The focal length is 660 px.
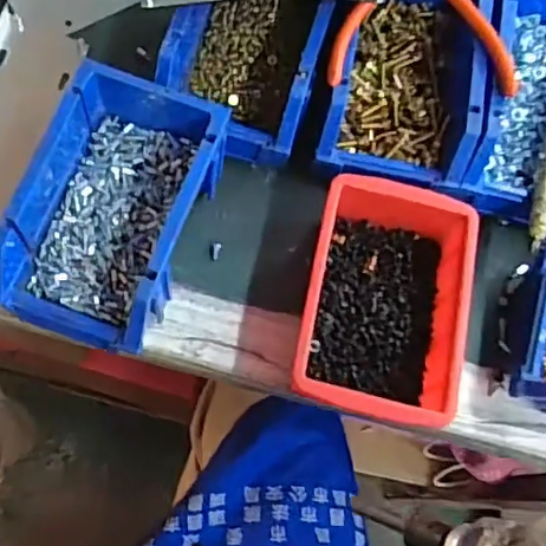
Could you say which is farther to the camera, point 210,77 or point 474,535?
point 210,77

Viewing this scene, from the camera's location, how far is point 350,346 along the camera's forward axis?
0.434 m

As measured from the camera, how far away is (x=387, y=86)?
0.483m

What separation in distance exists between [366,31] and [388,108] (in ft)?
0.234

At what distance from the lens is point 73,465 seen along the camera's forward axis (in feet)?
3.598

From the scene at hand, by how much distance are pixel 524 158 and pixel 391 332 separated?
0.523 feet

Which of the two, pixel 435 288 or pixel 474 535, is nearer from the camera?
pixel 474 535

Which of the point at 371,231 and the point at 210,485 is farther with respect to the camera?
the point at 210,485

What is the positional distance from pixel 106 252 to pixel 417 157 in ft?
0.727

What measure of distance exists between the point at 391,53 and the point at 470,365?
0.236m

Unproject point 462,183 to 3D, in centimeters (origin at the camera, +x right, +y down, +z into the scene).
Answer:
(12.7, -6.0, 45.5)

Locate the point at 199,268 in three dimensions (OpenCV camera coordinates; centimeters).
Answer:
(-5.2, -0.3, 45.4)

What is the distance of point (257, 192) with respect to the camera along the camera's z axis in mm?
482

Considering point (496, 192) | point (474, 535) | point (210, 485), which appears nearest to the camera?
point (474, 535)

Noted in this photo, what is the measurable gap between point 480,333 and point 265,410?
8.05 inches

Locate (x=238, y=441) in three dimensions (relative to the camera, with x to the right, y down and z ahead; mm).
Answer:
(-32, 147, 581)

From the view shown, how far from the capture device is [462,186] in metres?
0.455

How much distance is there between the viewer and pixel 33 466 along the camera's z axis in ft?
3.561

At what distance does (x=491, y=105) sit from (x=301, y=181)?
0.447 feet

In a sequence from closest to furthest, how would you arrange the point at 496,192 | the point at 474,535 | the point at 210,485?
1. the point at 474,535
2. the point at 496,192
3. the point at 210,485

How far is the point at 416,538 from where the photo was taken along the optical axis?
0.303 m

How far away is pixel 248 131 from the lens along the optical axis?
449 mm

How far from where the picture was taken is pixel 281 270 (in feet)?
1.505
